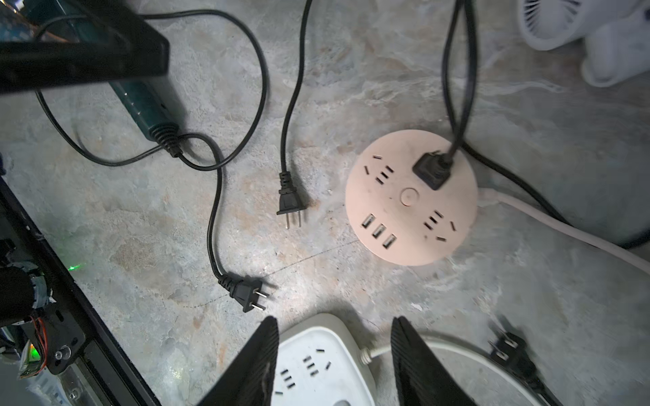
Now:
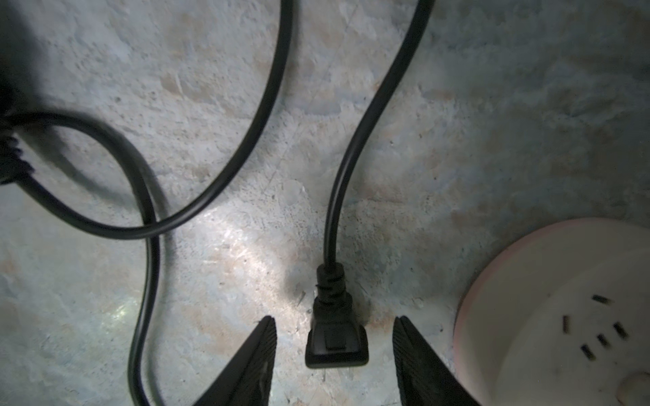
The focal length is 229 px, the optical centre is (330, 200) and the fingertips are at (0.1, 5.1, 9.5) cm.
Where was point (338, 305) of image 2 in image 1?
[288, 186]
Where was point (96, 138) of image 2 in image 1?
[202, 139]
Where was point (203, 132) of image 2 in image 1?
[238, 132]
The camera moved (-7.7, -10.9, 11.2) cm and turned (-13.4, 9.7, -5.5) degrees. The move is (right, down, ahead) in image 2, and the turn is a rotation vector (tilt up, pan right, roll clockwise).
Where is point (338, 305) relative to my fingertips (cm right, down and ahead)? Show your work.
Same point in image 1: (288, 186)
Lens distortion: small
Without the rotation = (288, 186) rotated by (13.4, -9.7, 5.5) degrees = (248, 122)
Shift in y = 122 - 305 = -183 px
Pixels from centre = 122 - 200 = -78 px
Depth = (focal length * move down - pixels from centre * move ahead) / shift = (229 * (-10.9) - (-78) * 11.2) / (-183) = (-2496.1 - (-873.6)) / (-183) = -1622.5 / (-183) = 8.9 cm
Right of the camera: about 0.3 cm
Down from the camera: about 3.8 cm
Offset = (right, down, depth) - fingertips = (0.3, 3.8, 8.9) - (0.1, 5.1, 9.5) = (0.2, -1.3, -0.6) cm
Would closing now pinch that exact spot? maybe
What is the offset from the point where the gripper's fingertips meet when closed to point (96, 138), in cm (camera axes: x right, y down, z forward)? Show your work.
Same point in image 1: (202, 139)
Lens distortion: small
Without the rotation = (202, 139) rotated by (13.4, -9.7, 5.5) degrees = (137, 46)
Shift in y = 46 - 138 = -92 px
Pixels from centre = 46 - 200 = -154 px
Depth = (focal length * move down - pixels from centre * move ahead) / shift = (229 * (-10.9) - (-154) * 11.2) / (-92) = (-2496.1 - (-1724.8)) / (-92) = -771.3 / (-92) = 8.4 cm
Right of the camera = (x - centre x) * depth / focal length = (96 - 330) * 8.4 / 229 = -8.6 cm
Down from the camera = (y - centre y) * depth / focal length = (138 - 200) * 8.4 / 229 = -2.3 cm
Offset = (right, down, depth) - fingertips = (-8.6, -2.3, 8.4) - (0.1, 5.1, 9.5) = (-8.7, -7.4, -1.1) cm
Would closing now pinch that exact spot? no
